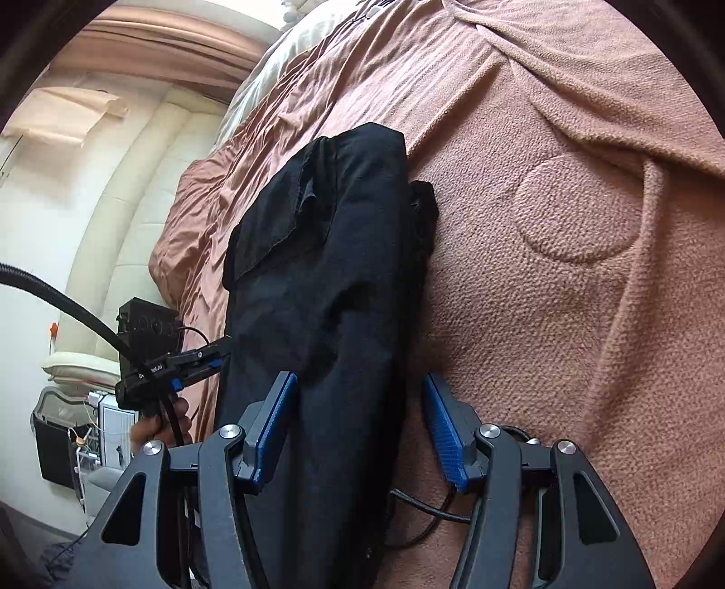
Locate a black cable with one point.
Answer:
(430, 509)

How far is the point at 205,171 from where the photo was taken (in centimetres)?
88.3

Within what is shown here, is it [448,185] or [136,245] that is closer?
[448,185]

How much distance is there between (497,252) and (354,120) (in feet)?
0.711

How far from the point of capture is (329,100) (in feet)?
0.931

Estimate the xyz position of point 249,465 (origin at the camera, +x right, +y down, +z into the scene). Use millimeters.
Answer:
(-32, 46, 72)

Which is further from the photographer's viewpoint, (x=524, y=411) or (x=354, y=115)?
(x=354, y=115)

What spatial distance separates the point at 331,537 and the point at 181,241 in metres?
0.972

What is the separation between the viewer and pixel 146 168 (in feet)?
3.308

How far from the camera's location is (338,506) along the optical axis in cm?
9.2

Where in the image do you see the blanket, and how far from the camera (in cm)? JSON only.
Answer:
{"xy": [567, 317], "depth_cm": 8.8}

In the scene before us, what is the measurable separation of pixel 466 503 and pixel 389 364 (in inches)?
2.85

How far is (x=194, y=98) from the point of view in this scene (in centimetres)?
107.7

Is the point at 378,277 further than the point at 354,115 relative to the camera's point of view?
No

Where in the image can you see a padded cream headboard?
(113,204)

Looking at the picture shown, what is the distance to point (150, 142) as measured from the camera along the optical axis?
39.87 inches

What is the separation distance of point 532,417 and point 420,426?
55 mm

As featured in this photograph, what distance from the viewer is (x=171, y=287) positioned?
83.1 centimetres

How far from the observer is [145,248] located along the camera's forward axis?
1000 millimetres

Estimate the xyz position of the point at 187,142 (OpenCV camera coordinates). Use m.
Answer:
(-0.914, -0.899, 1.142)
